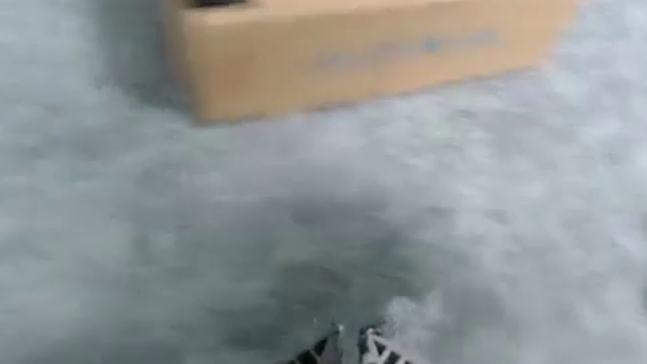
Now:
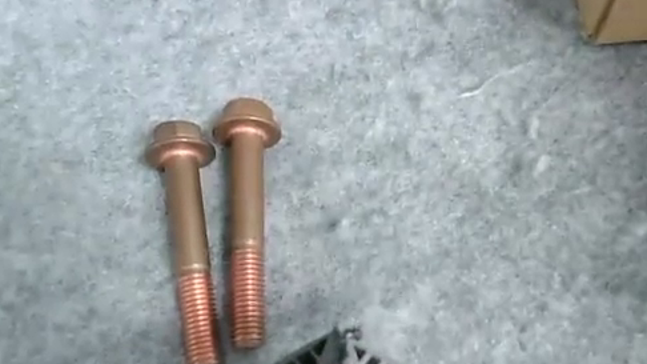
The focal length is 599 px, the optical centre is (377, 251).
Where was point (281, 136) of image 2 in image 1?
out of view
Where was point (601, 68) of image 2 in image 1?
[216, 141]
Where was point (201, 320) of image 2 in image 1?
out of view
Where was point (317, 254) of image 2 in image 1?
out of view
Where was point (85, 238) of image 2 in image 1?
out of view
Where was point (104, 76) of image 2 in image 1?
out of view
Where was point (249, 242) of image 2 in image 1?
out of view
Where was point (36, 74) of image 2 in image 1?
out of view
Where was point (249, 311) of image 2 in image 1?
out of view
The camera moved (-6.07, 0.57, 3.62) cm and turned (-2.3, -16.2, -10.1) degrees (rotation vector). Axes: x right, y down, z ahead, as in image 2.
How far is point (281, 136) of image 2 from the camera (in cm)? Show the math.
In image 1: out of view, so can't triangulate
Depth by eye ≈ 19.1 cm
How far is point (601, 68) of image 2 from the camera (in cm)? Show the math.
In image 1: (216, 141)
Lens distortion: small
Corrected for the turn = (216, 141) rotated by (2.3, 16.2, 10.1) degrees = (411, 108)
Parallax in x = 411 − 601 = -190 px
Pixels from centre = 411 − 377 = 34 px
Depth = (focal length × move right − pixels from centre × move ahead) / parallax = (599 × (-6.07) − 34 × 3.62) / (-190) = (-3635.93 − 123.08) / (-190) = -3759.01 / (-190) = 19.8 cm
